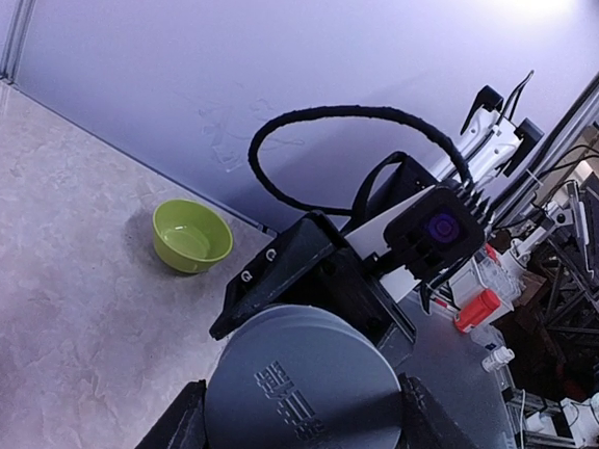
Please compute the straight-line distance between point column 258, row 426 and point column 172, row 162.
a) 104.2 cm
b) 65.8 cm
b
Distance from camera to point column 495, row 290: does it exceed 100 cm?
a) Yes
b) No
b
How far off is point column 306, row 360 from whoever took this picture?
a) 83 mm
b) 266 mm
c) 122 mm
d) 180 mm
a
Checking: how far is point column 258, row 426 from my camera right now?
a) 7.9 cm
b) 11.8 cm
a
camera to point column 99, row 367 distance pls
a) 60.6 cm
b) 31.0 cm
b
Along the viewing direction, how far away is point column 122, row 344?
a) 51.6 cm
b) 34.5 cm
b
